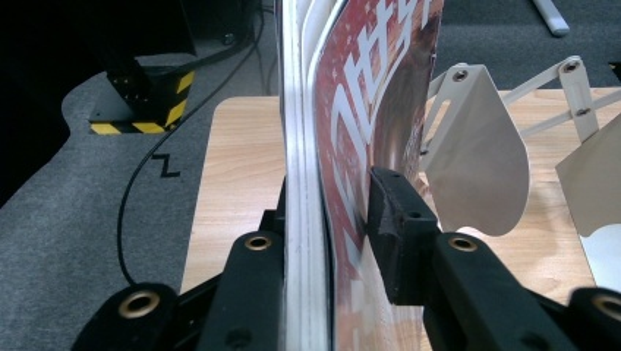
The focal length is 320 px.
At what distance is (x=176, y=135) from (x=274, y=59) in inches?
20.90

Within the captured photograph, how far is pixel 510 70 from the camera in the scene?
1.316 meters

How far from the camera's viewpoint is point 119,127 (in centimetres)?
119.2

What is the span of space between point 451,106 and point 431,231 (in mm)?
191

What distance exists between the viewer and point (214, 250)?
31.0 cm

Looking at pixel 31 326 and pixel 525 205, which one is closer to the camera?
pixel 525 205

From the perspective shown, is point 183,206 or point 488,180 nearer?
point 488,180

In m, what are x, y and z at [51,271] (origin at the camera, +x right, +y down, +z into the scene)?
(-0.765, 0.281, 0.931)

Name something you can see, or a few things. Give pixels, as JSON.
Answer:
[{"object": "magazine", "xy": [366, 87]}]

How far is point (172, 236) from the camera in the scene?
3.195 ft

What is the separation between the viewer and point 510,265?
0.965 feet

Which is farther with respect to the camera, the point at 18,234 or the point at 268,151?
the point at 18,234

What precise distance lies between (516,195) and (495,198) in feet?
0.072

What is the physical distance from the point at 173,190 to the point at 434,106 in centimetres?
98.9

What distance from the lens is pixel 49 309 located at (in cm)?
87.9

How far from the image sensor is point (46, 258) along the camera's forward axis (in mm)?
951

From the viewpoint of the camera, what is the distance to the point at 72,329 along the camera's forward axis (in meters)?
0.851

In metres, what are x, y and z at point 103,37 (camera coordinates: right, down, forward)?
(-0.667, -0.447, 1.012)
